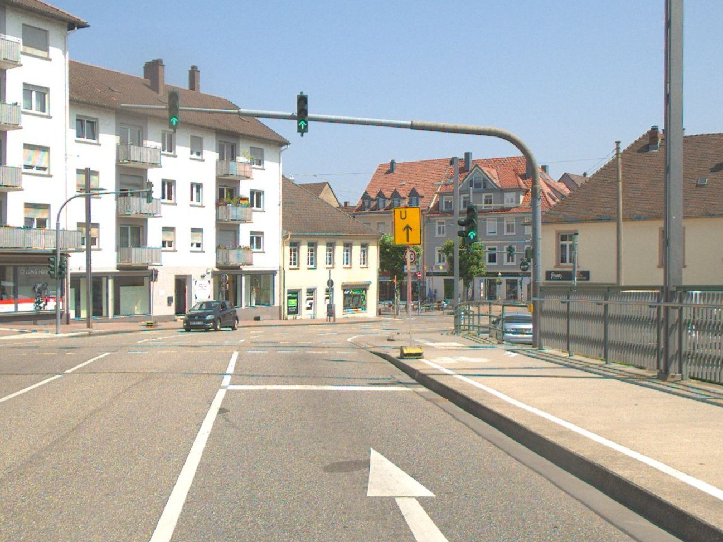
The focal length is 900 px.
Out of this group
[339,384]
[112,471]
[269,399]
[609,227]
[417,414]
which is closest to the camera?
[112,471]

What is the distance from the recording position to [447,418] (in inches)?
425

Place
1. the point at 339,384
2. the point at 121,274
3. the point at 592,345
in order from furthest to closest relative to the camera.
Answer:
the point at 121,274
the point at 592,345
the point at 339,384

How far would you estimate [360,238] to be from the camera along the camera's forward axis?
74525 mm

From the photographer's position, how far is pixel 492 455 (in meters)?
8.34

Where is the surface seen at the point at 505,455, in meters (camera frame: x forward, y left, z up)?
(8.37, -1.32, -1.63)

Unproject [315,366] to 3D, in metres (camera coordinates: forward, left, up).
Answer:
(17.31, 0.88, -1.75)

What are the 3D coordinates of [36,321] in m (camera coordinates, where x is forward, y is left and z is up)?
(44.61, 16.39, -2.43)

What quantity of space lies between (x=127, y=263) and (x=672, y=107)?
1651 inches

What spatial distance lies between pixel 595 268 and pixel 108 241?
29.4 metres

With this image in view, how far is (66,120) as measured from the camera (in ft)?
152

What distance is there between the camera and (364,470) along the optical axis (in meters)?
7.49

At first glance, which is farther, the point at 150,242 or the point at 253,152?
the point at 253,152

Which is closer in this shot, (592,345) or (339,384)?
(339,384)

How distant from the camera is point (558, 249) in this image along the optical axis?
190 feet

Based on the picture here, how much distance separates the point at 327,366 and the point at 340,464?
31.6ft

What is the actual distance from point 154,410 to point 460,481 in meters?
5.05

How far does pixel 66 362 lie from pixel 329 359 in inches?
216

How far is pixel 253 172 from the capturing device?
207 feet

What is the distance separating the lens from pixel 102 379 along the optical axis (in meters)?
15.0

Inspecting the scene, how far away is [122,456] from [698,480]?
479 cm

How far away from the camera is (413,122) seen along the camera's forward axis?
72.3 feet

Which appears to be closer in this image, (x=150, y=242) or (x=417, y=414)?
(x=417, y=414)
